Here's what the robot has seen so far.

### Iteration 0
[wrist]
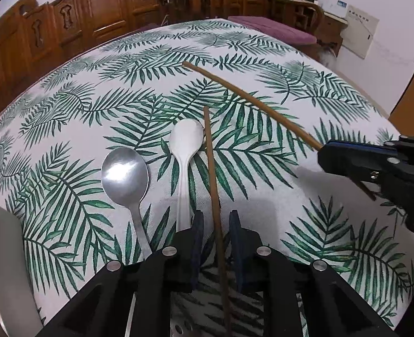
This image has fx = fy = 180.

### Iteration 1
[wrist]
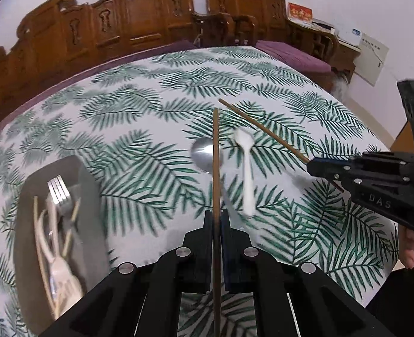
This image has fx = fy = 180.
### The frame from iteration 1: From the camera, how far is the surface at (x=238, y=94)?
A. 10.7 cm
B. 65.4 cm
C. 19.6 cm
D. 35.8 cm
D.

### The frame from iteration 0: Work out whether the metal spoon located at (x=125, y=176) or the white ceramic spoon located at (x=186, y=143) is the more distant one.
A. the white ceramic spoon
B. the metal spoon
A.

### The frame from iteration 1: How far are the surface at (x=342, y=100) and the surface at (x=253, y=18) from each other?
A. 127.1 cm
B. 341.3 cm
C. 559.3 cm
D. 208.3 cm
A.

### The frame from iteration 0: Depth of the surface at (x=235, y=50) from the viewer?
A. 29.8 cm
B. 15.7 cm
A.

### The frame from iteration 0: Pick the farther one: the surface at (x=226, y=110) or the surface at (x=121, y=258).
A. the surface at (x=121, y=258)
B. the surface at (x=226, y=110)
B.

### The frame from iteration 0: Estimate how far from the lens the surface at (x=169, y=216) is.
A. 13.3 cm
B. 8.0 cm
A.

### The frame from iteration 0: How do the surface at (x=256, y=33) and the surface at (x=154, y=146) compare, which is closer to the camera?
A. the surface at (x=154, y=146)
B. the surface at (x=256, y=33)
A.

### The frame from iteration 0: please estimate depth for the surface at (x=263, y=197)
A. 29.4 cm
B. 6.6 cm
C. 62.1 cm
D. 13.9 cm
D.

